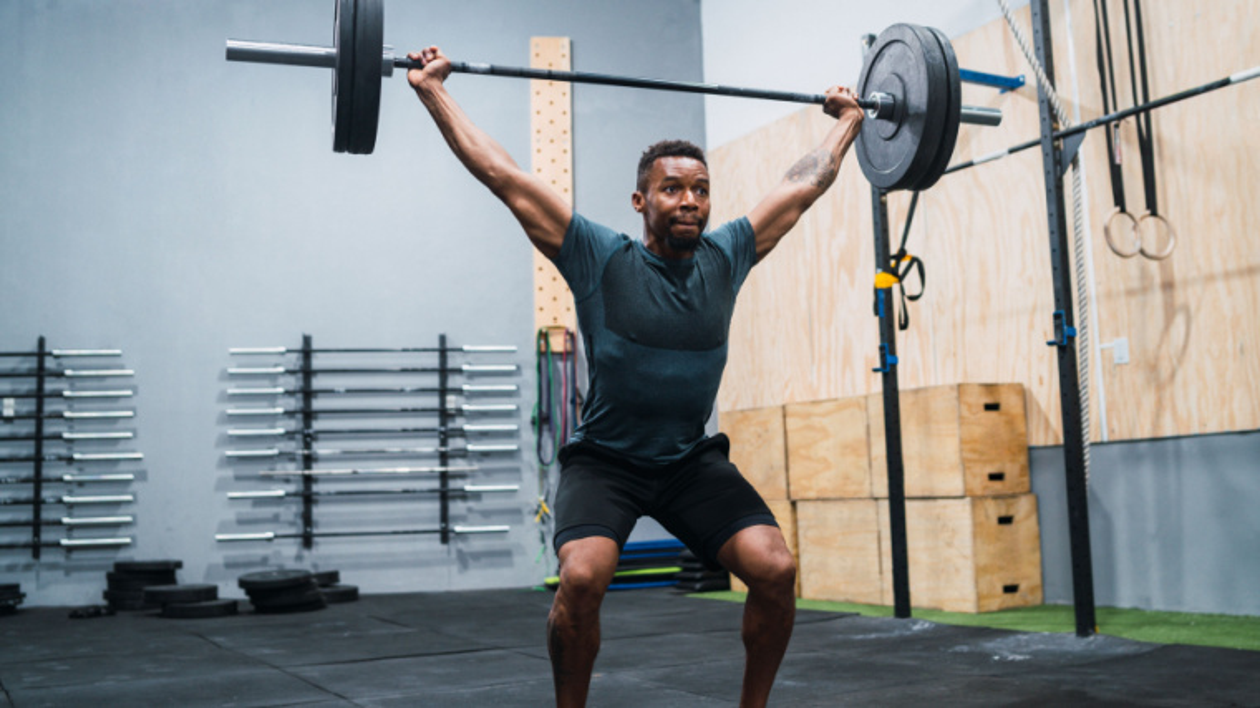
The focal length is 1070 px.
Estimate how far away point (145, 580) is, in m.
5.184
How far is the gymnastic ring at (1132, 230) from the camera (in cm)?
365.7
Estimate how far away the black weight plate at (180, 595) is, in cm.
488.7
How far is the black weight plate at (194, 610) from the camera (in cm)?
481.6
